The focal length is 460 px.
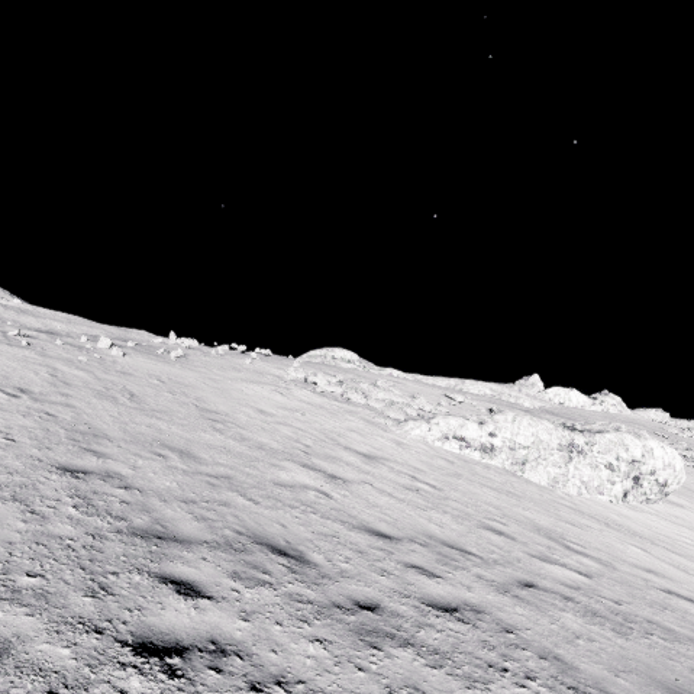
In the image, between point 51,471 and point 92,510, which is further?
point 51,471

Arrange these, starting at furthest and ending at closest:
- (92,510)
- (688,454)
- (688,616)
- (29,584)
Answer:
(688,454) → (688,616) → (92,510) → (29,584)

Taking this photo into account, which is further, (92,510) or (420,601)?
(420,601)

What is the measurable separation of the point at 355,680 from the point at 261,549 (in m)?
2.44

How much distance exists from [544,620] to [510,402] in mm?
26789

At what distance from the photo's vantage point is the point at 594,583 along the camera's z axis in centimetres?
1020

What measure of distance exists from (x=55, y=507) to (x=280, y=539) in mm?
3125

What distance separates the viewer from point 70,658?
3.57 m

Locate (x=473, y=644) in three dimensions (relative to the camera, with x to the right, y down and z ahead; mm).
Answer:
(1482, 3563, 6042)

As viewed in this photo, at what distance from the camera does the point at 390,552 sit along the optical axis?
8132 mm

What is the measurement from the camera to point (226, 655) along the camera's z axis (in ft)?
13.9

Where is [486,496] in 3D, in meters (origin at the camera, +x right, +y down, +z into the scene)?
(3.98, 4.32, 14.31)

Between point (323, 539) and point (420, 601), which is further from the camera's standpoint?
point (323, 539)

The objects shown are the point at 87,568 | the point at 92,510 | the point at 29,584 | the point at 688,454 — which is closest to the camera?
the point at 29,584

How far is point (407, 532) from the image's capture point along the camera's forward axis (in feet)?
31.2

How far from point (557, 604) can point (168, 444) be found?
25.8ft

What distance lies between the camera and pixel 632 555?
13372 millimetres

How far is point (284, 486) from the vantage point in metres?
9.85

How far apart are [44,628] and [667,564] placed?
15.2 metres

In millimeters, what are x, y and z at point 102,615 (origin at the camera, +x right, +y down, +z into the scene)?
(-2200, 2384, 4175)

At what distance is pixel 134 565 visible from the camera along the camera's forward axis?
5.13m

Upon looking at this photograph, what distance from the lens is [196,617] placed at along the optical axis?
4.62 m

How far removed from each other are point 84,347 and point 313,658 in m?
17.8
